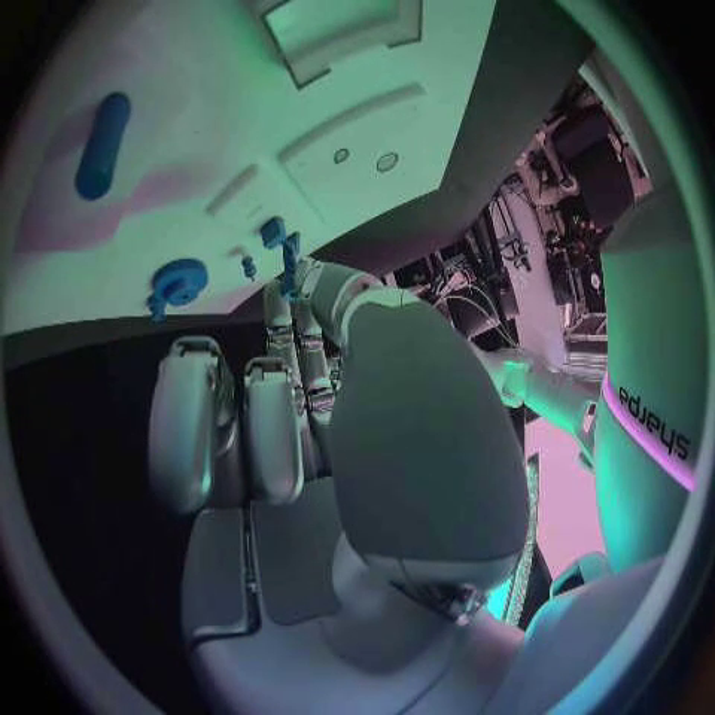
Quick one: depth of the surface at column 200, row 200? Reply in plain English.
Somewhere near 10.6 cm.

Give me the direct distance from the surface at column 178, row 316 to the surface at column 261, row 192. Reply in plain English.
Estimated: 22.2 cm.

depth of the surface at column 178, row 316
Reply in plain English.
About 23.4 cm.

depth of the surface at column 239, row 294
Reply in plain English.
Depth: 28.8 cm.

Tell me how far it is between the surface at column 239, row 294 and the surface at column 332, row 188. Reply in plain English.
Approximately 20.9 cm.

depth from camera for the surface at column 218, row 163
Reply in plain English.
Close to 9.0 cm.

please estimate depth for the surface at column 261, row 192
Reply in plain English.
The surface at column 261, row 192 sits about 13.3 cm away.

